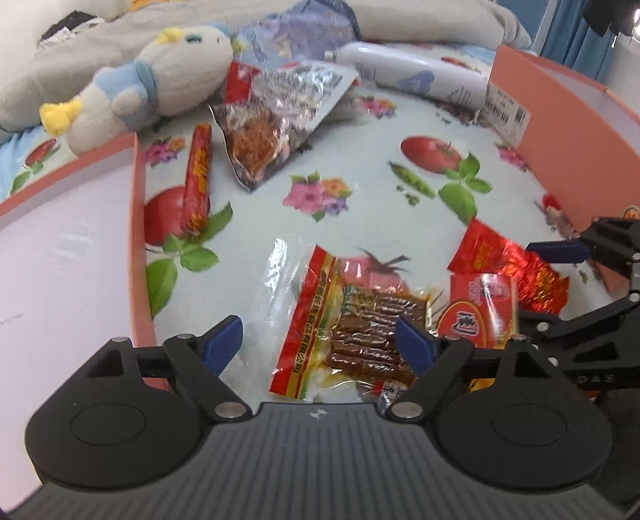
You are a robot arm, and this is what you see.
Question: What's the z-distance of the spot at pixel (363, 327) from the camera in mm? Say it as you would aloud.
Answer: One hundred seventy-three millimetres

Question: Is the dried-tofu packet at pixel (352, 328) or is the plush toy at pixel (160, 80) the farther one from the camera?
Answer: The plush toy

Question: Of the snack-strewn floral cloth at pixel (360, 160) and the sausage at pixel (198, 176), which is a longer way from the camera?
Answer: The snack-strewn floral cloth

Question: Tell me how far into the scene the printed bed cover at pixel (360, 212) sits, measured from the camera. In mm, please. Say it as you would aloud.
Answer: Two hundred thirty-seven millimetres

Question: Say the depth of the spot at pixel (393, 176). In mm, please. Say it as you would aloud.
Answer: Two hundred sixty-five millimetres

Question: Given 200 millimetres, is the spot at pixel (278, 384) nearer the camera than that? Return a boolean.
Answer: True

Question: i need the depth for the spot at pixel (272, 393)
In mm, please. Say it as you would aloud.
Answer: One hundred fifty-six millimetres

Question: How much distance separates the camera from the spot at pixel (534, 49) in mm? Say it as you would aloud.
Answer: One thousand three hundred sixty-two millimetres

